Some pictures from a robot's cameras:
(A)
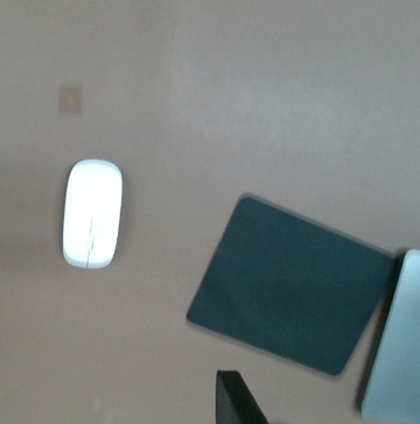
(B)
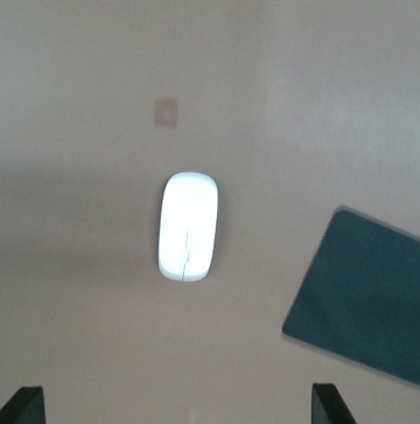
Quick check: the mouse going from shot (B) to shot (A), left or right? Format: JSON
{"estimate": "left"}
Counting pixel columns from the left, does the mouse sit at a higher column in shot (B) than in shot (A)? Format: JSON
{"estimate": "yes"}
